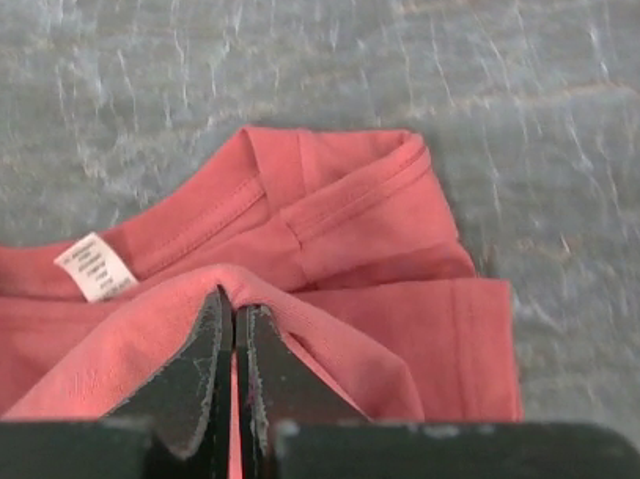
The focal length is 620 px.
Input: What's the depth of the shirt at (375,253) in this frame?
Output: From where the picture was taken, the shirt at (375,253) is about 10.5 inches away.
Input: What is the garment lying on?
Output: It is lying on a grey surface with pale streaks.
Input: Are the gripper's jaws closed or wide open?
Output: The jaws are closed together, pinching a fold of fabric.
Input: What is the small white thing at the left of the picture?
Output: It is a fabric label with dark printing on it.
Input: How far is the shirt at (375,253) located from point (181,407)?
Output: The vector from the shirt at (375,253) to point (181,407) has a length of 7.5 inches.
